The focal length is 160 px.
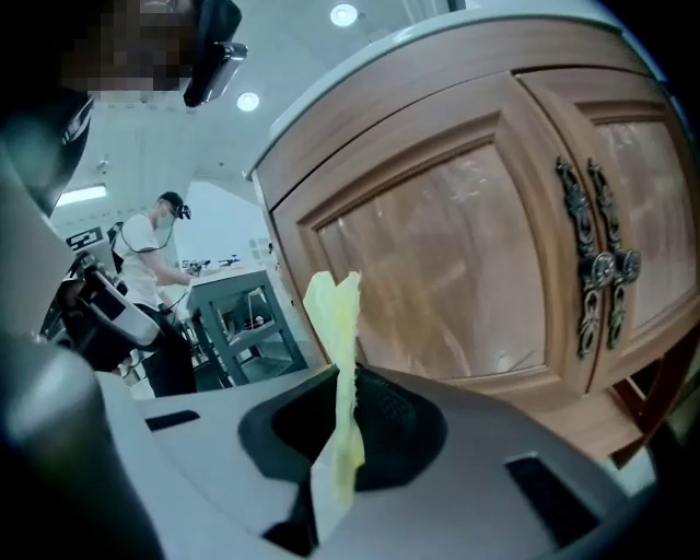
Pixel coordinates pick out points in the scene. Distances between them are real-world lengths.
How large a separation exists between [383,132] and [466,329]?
6.50 inches

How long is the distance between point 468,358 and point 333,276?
5.63 inches

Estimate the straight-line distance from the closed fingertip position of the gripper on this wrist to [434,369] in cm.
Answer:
9.2

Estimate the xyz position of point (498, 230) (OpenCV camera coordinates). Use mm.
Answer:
(98, -34, 84)

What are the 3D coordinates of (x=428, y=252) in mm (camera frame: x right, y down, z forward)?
(58, -22, 113)

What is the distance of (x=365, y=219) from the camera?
0.433ft

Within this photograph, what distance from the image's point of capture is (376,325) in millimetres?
151

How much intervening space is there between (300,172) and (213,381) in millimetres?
1766

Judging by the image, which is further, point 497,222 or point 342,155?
point 342,155

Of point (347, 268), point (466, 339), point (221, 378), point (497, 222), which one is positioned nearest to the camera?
point (497, 222)

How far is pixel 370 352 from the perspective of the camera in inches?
6.34

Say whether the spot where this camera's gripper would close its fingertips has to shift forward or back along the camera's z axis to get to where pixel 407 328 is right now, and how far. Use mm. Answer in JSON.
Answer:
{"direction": "forward", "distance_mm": 30}

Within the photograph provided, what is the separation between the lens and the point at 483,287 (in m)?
0.098

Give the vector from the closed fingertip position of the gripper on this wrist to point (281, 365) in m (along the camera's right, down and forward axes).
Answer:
(-0.412, 0.468, 0.811)

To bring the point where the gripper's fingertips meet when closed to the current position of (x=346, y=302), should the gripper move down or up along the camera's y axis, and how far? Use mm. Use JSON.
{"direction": "up", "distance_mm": 41}

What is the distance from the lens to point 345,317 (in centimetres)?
9.5

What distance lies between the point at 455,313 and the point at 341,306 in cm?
8.7

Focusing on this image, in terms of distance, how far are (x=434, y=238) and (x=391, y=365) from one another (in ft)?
0.408

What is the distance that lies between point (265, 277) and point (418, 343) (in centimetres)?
92.4

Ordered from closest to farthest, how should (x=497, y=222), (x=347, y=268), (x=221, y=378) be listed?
1. (x=497, y=222)
2. (x=347, y=268)
3. (x=221, y=378)

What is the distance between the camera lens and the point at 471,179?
84mm

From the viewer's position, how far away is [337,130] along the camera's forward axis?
0.116 meters

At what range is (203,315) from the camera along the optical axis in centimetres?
58.1

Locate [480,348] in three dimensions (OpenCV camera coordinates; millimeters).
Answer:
(104, 53, 106)

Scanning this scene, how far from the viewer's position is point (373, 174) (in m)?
0.115

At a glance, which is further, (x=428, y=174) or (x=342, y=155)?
(x=342, y=155)

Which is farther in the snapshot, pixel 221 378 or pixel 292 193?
pixel 221 378
